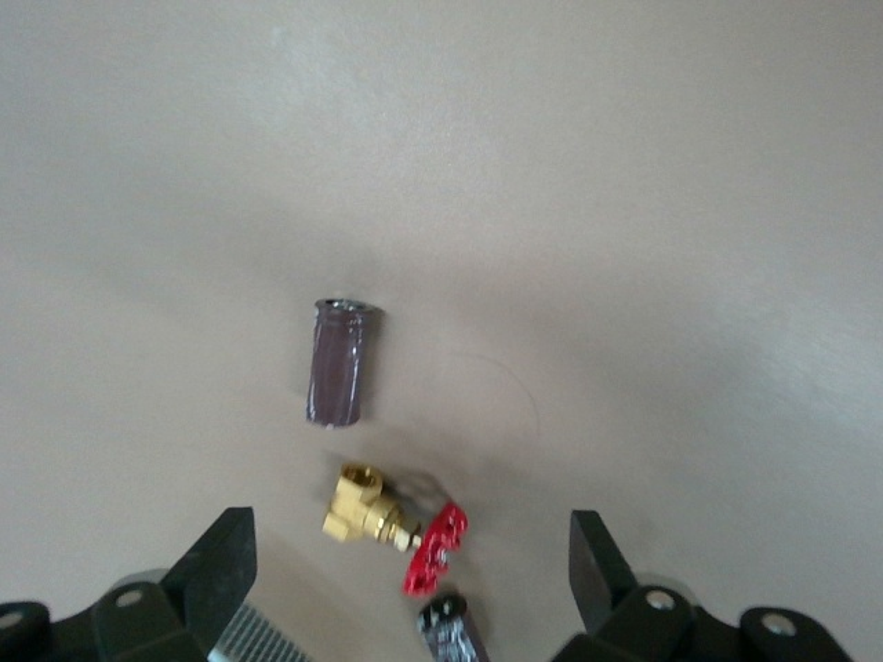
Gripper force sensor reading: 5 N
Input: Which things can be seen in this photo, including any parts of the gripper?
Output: Two dark cylinders that look like capacitors, a brass valve with a red handle, and black gripper fingers
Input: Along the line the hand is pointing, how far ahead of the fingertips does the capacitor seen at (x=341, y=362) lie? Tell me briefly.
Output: About 10.4cm, forward only.
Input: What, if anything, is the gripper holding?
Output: Nothing
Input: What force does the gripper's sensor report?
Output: 5 N
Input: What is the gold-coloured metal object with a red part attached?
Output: A brass valve
